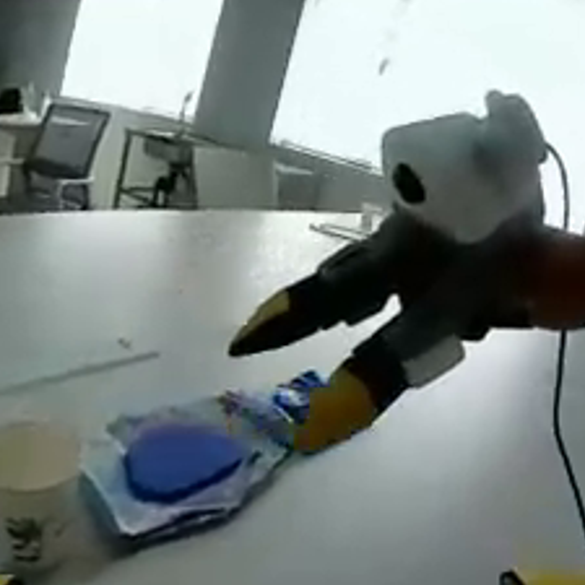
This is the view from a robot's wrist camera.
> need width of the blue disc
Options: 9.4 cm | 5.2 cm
9.4 cm
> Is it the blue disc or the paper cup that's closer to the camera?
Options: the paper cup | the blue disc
the paper cup
